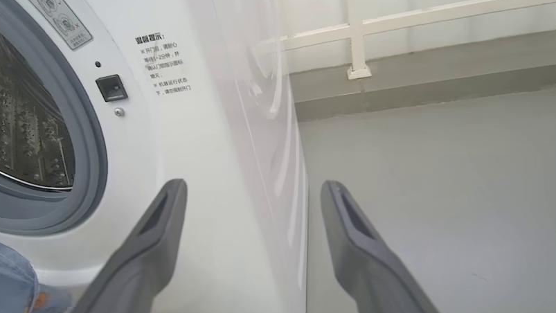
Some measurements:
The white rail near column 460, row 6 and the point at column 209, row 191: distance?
0.960 m
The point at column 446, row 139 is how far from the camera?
0.879 m
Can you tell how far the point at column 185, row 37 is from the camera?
0.219 m
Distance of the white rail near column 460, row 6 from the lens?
0.945 m
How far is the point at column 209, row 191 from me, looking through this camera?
0.300 m
